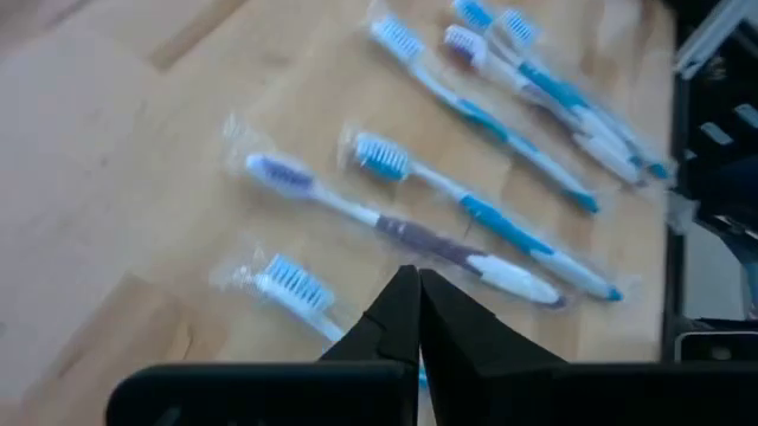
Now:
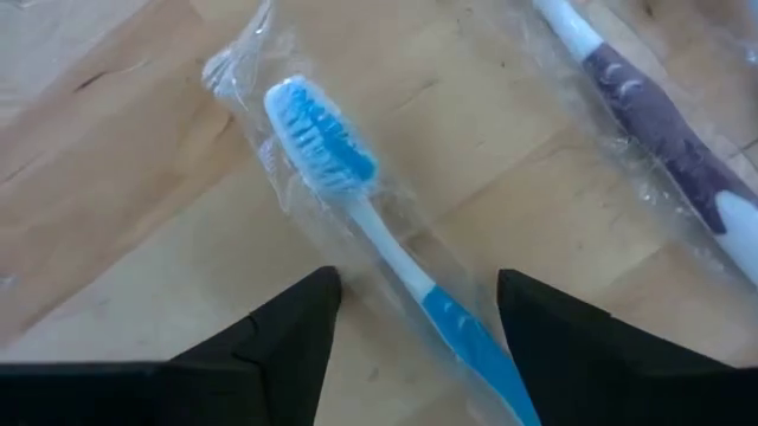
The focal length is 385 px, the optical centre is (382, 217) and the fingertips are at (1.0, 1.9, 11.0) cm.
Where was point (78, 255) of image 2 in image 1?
out of view
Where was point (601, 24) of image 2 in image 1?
[374, 207]
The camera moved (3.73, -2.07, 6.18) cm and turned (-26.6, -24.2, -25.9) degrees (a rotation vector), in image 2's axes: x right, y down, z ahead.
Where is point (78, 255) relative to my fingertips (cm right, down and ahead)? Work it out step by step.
Same point in image 1: out of view, so can't triangulate
Depth by eye ≈ 10.9 cm
Right of the camera = (x − centre x) × depth ÷ focal length = (78 − 382) × 10.9 ÷ 385 = -8.6 cm
Down from the camera = (y − centre y) × depth ÷ focal length = (255 − 217) × 10.9 ÷ 385 = 1.1 cm
From the fingertips = (right, down, depth) − fingertips = (-8.6, 1.1, 10.9) − (1.0, 1.9, 11.0) = (-9.6, -0.8, -0.1) cm
Between the fingers? no
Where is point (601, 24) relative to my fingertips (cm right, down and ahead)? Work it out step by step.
Same point in image 1: (374, 207)
Lens distortion: small, but there's too little parallax to triangulate reliably
Depth by eye ≈ 11.1 cm
Right of the camera = (x − centre x) × depth ÷ focal length = (601 − 382) × 11.1 ÷ 385 = 6.3 cm
Down from the camera = (y − centre y) × depth ÷ focal length = (24 − 217) × 11.1 ÷ 385 = -5.6 cm
From the fingertips = (right, down, depth) − fingertips = (6.3, -5.6, 11.1) − (1.0, 1.9, 11.0) = (5.3, -7.5, 0.1) cm
Between the fingers? no
